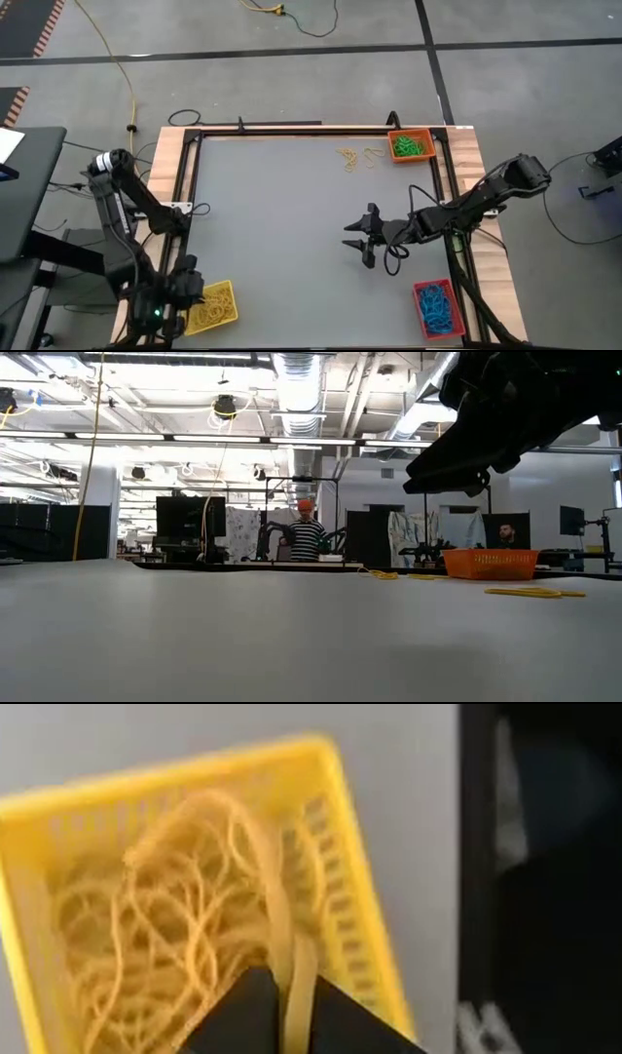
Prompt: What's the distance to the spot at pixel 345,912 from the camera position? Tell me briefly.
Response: The depth is 22.3 centimeters.

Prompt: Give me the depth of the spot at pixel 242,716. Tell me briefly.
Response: Around 25.9 centimeters.

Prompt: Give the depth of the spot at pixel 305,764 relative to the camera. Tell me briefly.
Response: Maybe 21.0 centimeters.

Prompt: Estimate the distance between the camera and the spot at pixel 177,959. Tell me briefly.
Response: The depth is 21.3 centimeters.

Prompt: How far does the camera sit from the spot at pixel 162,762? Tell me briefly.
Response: About 24.6 centimeters from the camera.

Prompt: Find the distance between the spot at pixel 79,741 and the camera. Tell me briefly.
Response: 23.6 centimeters or so.

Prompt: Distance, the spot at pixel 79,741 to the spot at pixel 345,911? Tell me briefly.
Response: ~12.2 centimeters

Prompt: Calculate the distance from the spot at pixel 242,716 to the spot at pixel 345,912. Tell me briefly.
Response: About 9.6 centimeters apart.

